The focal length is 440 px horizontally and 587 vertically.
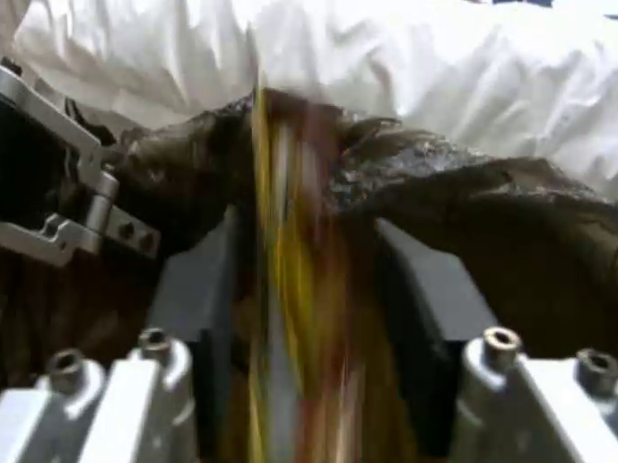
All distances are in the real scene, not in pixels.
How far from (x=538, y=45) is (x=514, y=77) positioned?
0.031 metres

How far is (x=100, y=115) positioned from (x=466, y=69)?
1.735 feet

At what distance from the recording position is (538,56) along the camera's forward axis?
440mm

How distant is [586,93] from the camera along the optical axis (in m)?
0.418

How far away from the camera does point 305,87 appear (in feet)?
1.707

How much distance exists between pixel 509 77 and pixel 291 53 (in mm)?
235

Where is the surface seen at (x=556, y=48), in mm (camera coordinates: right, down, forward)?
(232, -129, 437)

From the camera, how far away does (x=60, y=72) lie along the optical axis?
0.686 m

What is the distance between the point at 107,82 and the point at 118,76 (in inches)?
1.24

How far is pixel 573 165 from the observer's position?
16.35 inches

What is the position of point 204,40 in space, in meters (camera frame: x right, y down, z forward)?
(-0.134, -0.182, 0.560)

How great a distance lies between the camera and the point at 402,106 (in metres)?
0.478

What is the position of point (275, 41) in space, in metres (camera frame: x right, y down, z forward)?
(-0.041, -0.169, 0.532)

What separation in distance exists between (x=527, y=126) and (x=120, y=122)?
0.548 metres

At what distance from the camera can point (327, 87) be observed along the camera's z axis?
508 mm

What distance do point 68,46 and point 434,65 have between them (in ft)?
1.794

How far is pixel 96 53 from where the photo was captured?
63.0 centimetres

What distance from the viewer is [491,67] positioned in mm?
453
